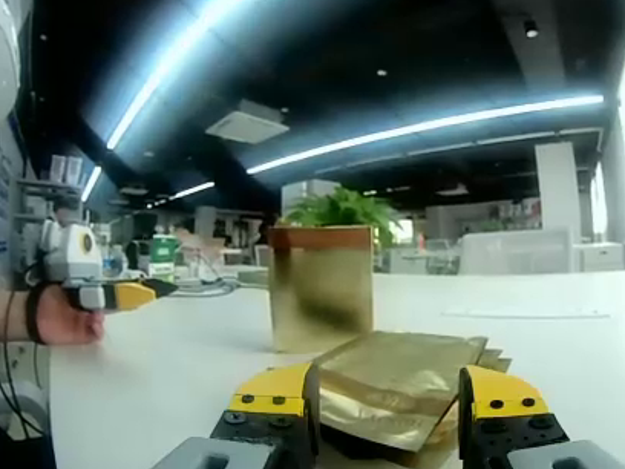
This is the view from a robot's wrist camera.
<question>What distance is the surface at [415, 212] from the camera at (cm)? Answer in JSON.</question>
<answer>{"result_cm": 557.7}</answer>
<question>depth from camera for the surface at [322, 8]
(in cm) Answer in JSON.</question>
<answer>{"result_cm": 227.0}</answer>
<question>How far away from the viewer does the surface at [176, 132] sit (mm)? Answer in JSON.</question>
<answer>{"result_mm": 4449}</answer>
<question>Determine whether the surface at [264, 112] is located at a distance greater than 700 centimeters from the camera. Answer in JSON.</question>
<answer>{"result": false}</answer>
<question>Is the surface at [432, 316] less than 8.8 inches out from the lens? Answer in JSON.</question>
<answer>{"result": false}</answer>
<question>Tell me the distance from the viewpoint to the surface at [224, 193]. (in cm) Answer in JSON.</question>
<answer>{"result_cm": 606.8}</answer>
